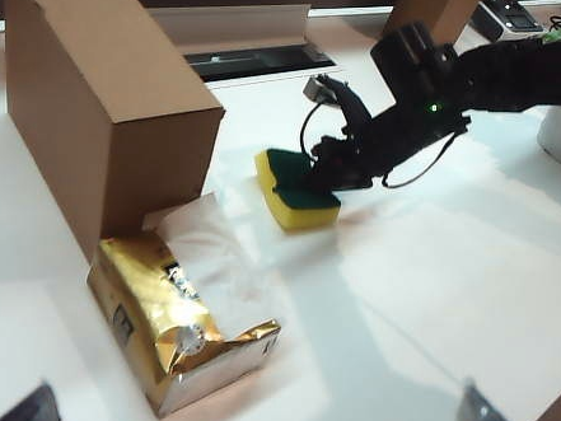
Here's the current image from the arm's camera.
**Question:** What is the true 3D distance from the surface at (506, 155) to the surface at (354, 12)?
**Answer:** 42.6 cm

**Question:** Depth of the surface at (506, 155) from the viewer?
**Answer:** 90.8 cm

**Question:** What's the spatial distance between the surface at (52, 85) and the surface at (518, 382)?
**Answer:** 51.7 cm

